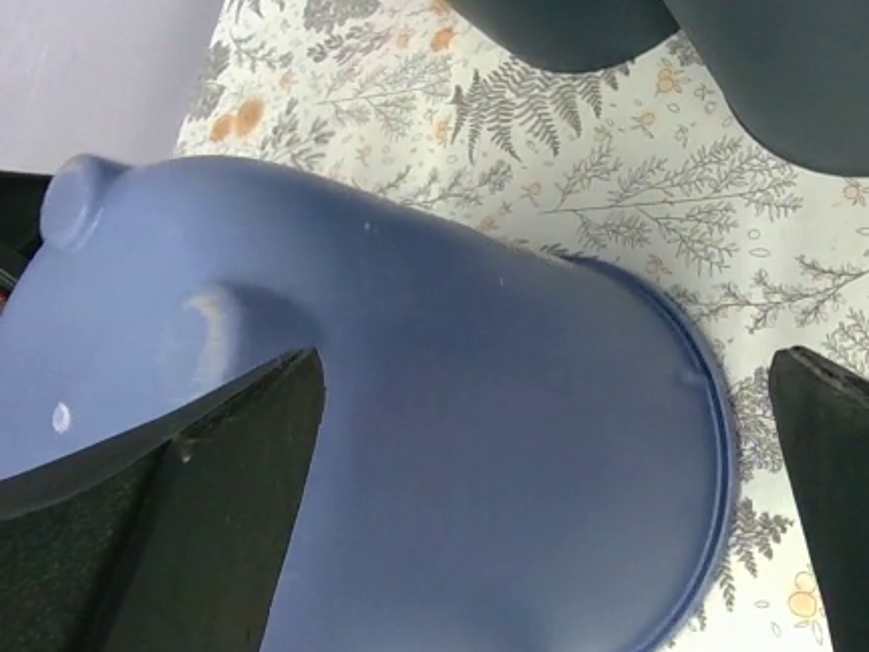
jaw tip to the container at (x=403, y=455) distance: 0.10 m
